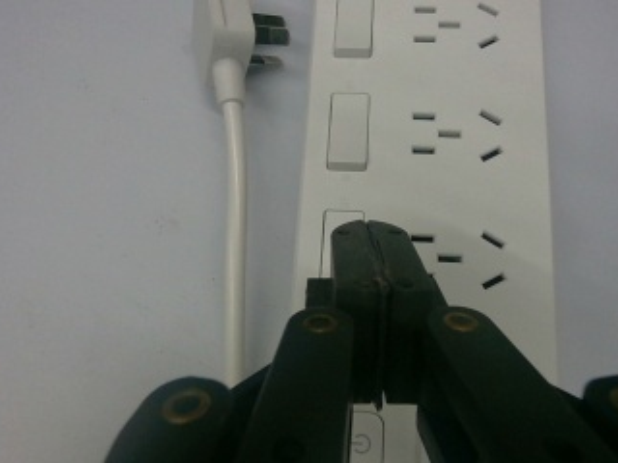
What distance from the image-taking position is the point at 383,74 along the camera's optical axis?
151 millimetres

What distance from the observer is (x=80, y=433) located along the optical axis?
16.1 cm

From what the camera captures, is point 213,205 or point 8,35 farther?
point 8,35

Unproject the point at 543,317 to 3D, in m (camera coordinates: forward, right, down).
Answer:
(0.127, 0.073, 0.027)

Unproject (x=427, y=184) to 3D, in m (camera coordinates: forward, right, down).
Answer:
(0.140, 0.040, -0.016)

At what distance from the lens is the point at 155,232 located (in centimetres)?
17.4

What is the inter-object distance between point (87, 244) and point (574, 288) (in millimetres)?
192

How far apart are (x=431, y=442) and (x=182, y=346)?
0.382 ft

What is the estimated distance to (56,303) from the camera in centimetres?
17.2

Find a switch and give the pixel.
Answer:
[342,220]

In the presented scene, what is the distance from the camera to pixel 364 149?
144 millimetres

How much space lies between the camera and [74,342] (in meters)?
0.168

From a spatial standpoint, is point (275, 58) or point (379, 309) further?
point (275, 58)

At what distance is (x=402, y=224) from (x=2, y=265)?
0.536ft

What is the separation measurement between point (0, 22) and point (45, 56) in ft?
0.104

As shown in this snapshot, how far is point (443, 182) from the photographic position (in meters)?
0.140

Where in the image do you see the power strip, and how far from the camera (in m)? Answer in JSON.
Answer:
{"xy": [433, 145], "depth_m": 0.143}

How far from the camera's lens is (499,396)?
0.054m
